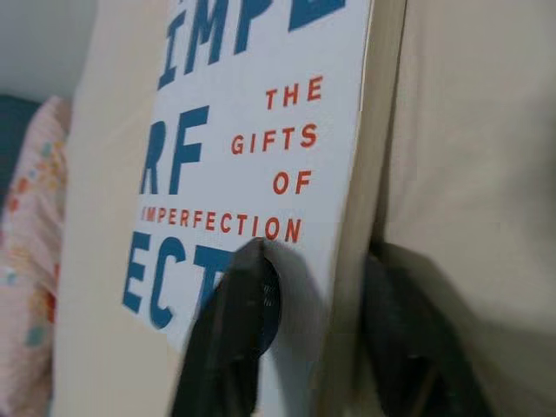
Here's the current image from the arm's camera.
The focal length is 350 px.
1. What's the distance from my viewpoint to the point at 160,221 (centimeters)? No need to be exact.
18 centimeters from the camera.
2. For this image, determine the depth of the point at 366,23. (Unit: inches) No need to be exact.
Around 4 inches.
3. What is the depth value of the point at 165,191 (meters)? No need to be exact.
Close to 0.18 meters.
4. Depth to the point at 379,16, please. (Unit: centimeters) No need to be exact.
About 9 centimeters.
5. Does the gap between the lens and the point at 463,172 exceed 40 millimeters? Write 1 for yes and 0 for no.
1
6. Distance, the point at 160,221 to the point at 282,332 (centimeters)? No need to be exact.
approx 11 centimeters
